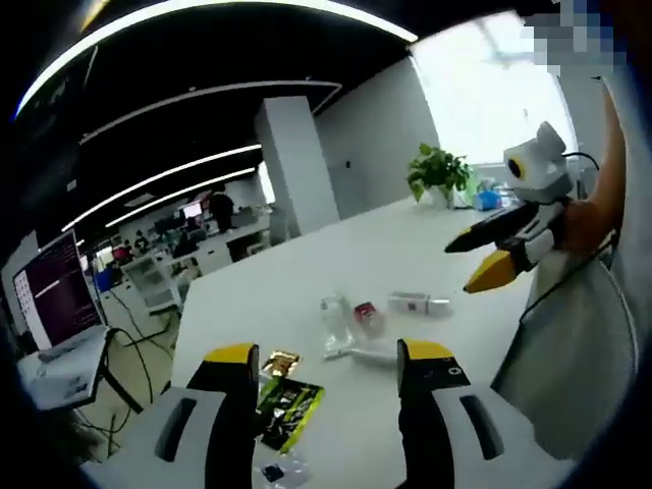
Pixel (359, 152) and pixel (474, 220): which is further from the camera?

Pixel (359, 152).

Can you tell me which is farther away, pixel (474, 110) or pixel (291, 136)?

Pixel (291, 136).

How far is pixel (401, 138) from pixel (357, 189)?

1.22m.

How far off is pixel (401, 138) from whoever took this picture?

2.54m.

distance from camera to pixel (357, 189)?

3.52m.

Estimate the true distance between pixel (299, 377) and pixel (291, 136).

3.17m.

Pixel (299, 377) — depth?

0.28m.

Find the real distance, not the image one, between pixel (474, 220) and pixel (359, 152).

2.85m.

